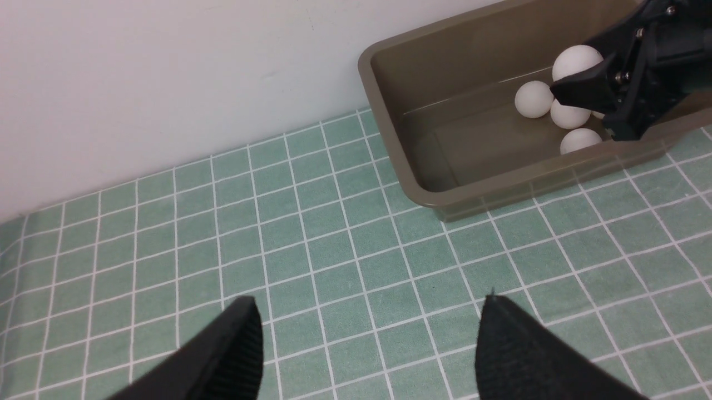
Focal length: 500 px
How far apart, point to point, are pixel x=21, y=259 and pixel x=83, y=73, in mm? Tell me briefly.
=> The distance separating pixel x=21, y=259 and pixel x=83, y=73 is roughly 255 mm.
Distance from camera: which is greater, pixel x=182, y=176 or pixel x=163, y=323? Tell me briefly.
=> Out of pixel x=182, y=176 and pixel x=163, y=323, the one further from the camera is pixel x=182, y=176.
Looking at this photo, what's the depth of pixel x=21, y=259, in mm? Tell me briefly.
=> Seen from the camera, pixel x=21, y=259 lies at a depth of 605 mm.
Does pixel x=421, y=128 sit beyond the 310 mm mark from the camera?
=> Yes.
How far from the camera would you say pixel x=641, y=174 is, in mm? Tell me briefly.
=> Pixel x=641, y=174 lies at roughly 517 mm from the camera.
Say the depth of pixel x=361, y=308. Report lengths in mm. Tell me briefly.
=> From where the picture was taken, pixel x=361, y=308 is about 490 mm away.
distance from camera to pixel x=83, y=73, in mm? Tell me briefly.
=> From where the picture was taken, pixel x=83, y=73 is about 506 mm away.
What is the true 3D distance from pixel x=163, y=323 to pixel x=421, y=128, in mm? Tell me briefly.
=> Straight-line distance, pixel x=163, y=323 to pixel x=421, y=128: 360 mm.
